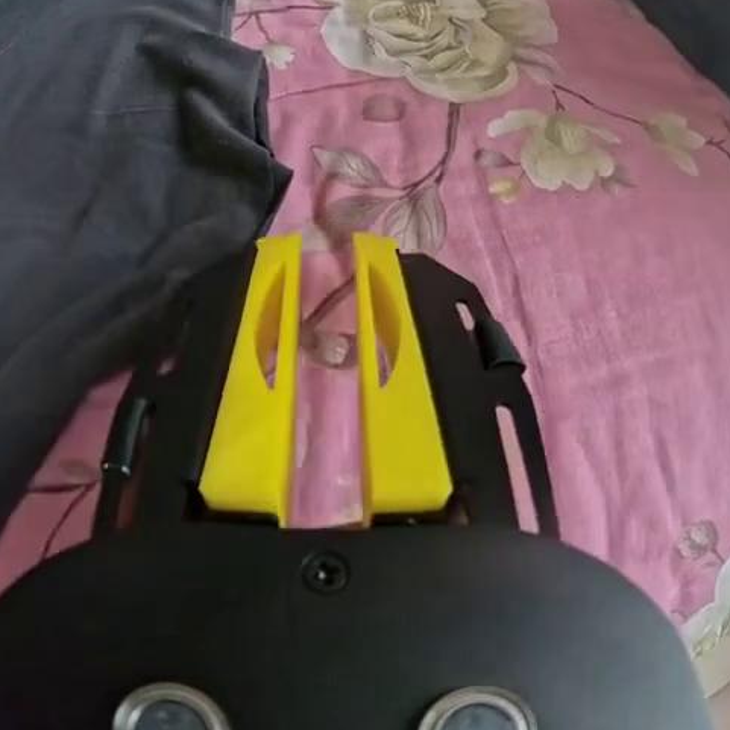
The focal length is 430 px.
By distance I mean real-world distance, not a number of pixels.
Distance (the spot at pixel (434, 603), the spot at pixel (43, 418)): 0.169 metres
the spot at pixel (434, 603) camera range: 0.052 metres
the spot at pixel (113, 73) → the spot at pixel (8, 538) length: 0.261 metres
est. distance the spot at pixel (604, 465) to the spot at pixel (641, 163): 0.169 metres
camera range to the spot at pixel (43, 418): 0.148 metres
